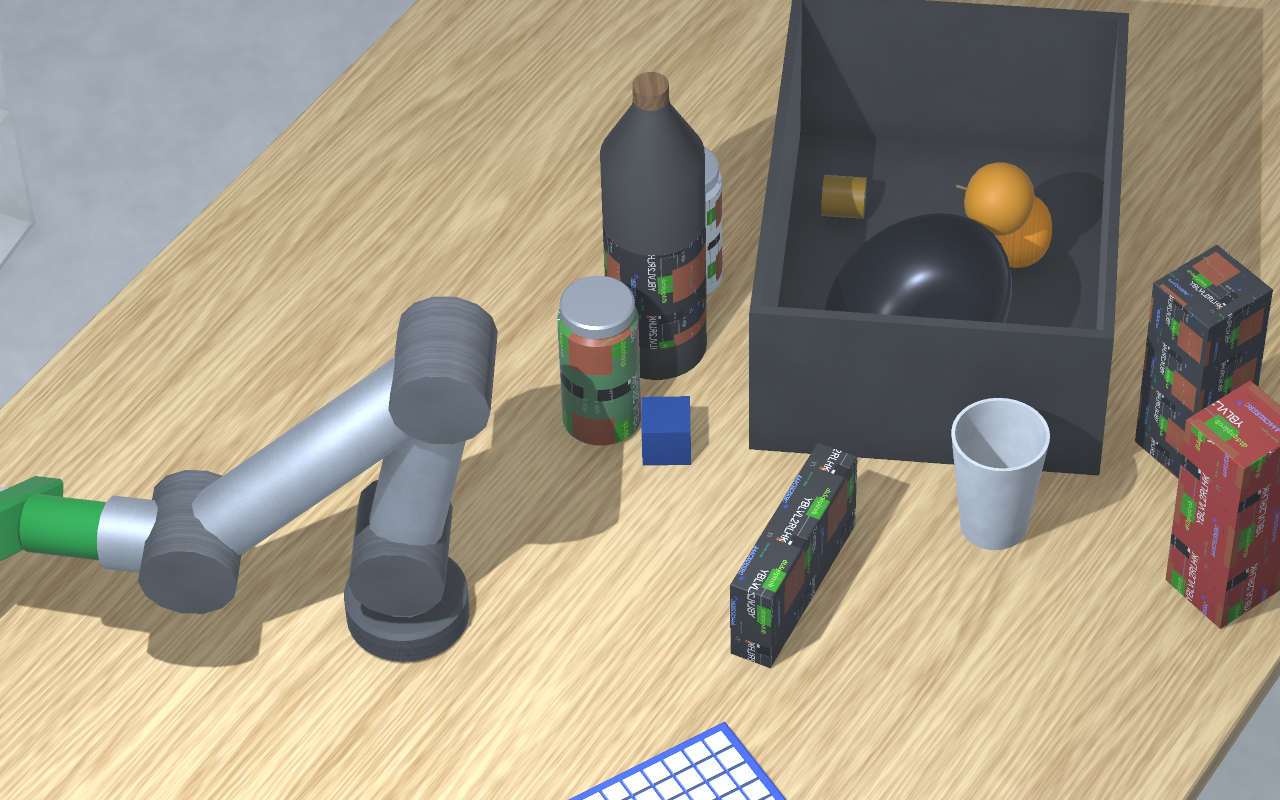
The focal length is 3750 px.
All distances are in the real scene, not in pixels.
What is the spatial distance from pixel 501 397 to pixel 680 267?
0.209 meters

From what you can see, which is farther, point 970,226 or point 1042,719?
point 970,226

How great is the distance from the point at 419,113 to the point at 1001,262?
60.5cm

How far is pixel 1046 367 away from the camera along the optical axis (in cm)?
310.1

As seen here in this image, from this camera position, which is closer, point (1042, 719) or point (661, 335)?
point (1042, 719)

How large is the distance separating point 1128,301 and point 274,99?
4.631 feet

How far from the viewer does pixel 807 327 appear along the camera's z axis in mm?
3100

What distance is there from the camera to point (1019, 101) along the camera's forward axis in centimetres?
341.5

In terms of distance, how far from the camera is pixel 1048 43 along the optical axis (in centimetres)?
335.9

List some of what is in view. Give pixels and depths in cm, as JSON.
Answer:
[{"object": "bottle", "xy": [657, 226], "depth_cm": 313.7}, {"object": "jar", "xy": [599, 360], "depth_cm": 313.9}]

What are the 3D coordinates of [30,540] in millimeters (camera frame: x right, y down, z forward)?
(-484, 111, 2972)

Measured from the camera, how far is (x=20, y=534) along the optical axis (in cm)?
297.2

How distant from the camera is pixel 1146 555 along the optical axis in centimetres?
313.2

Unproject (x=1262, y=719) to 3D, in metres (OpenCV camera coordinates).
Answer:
(0.626, 0.321, 3.768)

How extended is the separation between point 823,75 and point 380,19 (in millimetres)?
1196

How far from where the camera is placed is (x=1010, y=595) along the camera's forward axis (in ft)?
10.189

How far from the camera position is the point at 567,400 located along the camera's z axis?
3.198 m
